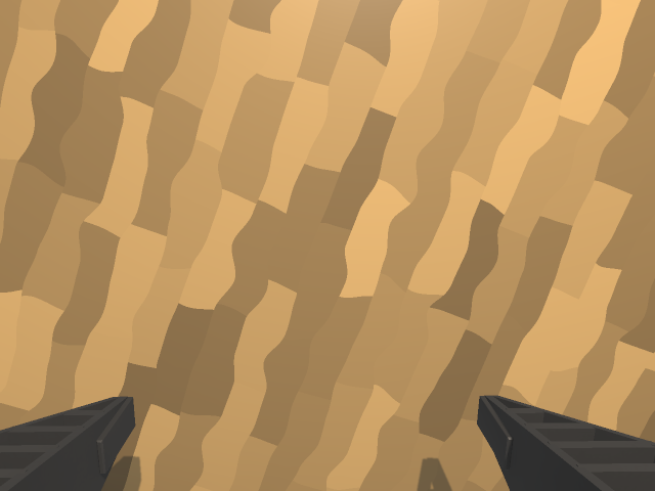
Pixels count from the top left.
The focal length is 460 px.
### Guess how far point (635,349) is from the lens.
approx. 15.9 centimeters

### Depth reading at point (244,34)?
approx. 13.4 centimeters

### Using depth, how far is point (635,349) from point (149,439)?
approx. 17.0 centimeters

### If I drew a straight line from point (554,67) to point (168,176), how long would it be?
approx. 12.4 centimeters

